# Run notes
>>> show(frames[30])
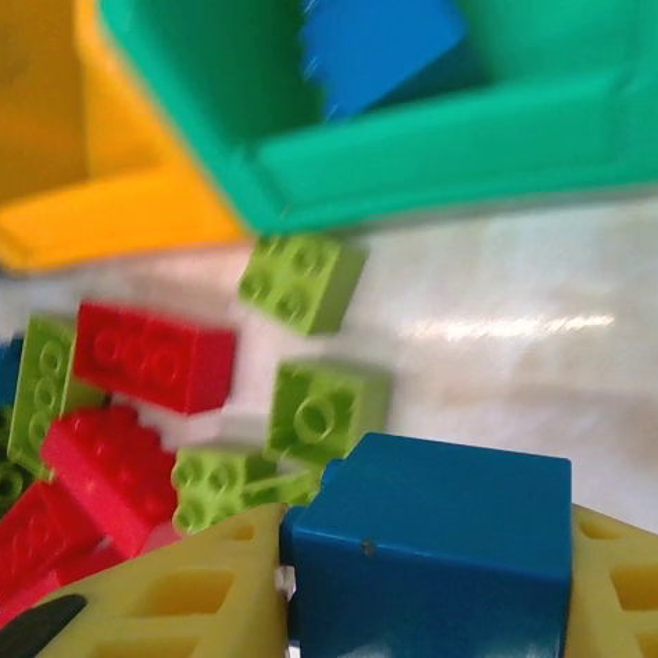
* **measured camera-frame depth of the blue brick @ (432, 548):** 2.7 in
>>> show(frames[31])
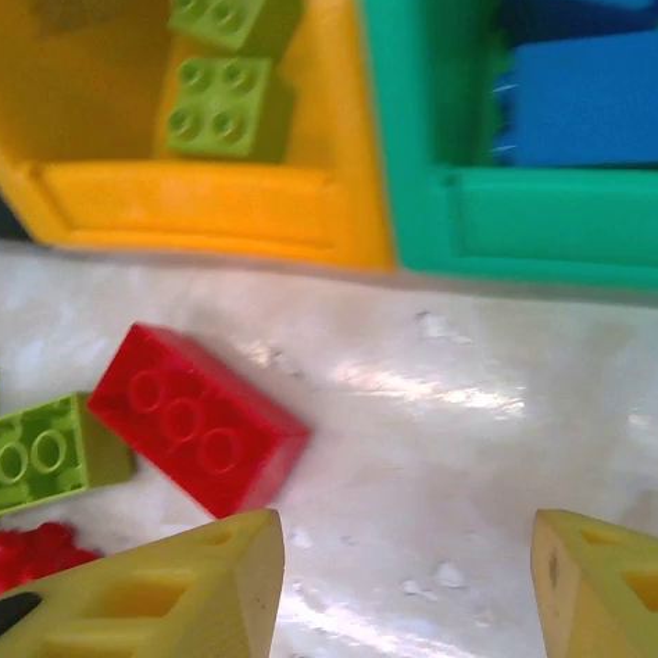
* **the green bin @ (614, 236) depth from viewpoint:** 4.4 in
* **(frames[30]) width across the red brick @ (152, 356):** 1.3 in
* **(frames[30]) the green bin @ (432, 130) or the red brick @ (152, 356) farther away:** The red brick
